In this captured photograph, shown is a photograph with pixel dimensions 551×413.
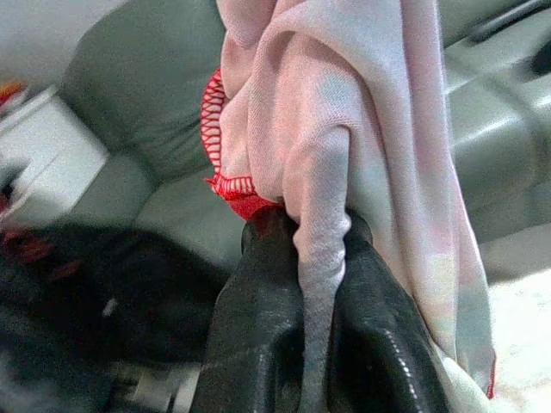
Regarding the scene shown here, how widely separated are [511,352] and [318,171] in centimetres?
89.2

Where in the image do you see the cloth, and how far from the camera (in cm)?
(343,129), 6.5 cm

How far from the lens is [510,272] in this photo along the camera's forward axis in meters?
0.85

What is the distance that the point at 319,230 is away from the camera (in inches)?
2.49

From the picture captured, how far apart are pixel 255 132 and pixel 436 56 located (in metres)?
0.04

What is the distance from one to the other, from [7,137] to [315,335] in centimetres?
109.6

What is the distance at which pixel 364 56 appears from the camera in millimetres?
65

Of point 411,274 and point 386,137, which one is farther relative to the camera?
point 411,274

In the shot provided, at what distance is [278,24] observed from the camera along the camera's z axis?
70mm

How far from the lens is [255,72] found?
0.08m

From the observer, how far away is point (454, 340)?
110 millimetres

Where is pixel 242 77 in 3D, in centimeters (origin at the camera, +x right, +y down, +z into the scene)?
(-1.2, -4.1, 11.2)

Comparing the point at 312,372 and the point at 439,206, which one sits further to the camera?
the point at 439,206

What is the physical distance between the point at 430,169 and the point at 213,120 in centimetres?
8.0

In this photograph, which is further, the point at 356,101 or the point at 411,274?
the point at 411,274

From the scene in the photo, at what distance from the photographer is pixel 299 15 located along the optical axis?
0.214 ft

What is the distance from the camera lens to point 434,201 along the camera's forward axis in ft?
0.31

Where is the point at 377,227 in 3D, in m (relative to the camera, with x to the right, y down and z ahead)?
(0.025, 0.006, 0.088)
